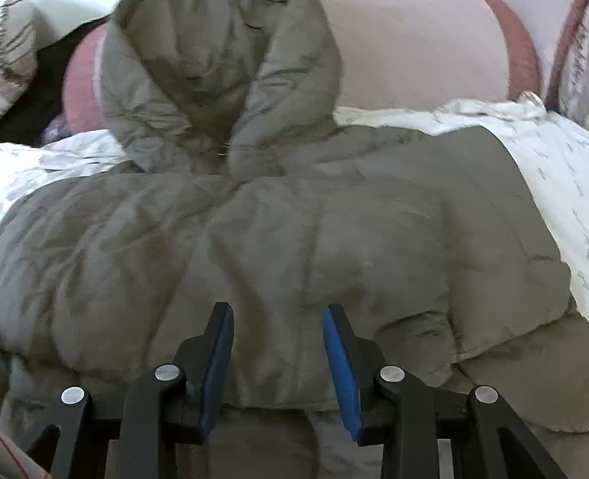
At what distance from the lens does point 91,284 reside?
0.486 feet

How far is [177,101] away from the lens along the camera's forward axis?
1.106 ft

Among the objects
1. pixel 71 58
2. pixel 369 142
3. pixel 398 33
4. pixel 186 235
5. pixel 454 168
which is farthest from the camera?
pixel 71 58

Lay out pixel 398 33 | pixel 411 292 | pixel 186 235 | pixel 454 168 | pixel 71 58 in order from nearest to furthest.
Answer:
pixel 411 292, pixel 186 235, pixel 454 168, pixel 398 33, pixel 71 58

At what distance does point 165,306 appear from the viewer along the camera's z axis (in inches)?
5.69

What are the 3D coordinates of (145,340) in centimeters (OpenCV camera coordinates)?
(-7.0, 4.8, 13.6)

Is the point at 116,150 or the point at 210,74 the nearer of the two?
the point at 210,74

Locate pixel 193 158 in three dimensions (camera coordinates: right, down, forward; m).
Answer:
(-0.103, -0.083, 0.314)

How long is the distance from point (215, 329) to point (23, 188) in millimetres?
482

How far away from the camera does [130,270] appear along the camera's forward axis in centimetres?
15.3

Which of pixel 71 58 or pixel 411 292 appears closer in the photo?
pixel 411 292

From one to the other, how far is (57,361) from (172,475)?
140 millimetres

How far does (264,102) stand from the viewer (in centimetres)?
31.3

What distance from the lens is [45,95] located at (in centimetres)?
41.5

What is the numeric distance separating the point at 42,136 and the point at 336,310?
0.616 m

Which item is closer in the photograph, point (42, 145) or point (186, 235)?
point (186, 235)

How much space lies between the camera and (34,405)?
128 mm

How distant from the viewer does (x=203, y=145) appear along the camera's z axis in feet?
1.085

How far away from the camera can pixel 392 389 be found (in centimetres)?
7.0

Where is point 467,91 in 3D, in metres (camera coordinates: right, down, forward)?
(0.252, -0.208, 0.379)

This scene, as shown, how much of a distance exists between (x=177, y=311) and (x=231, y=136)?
0.266m

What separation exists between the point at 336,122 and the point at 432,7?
0.248m

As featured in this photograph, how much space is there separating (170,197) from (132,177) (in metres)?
0.053
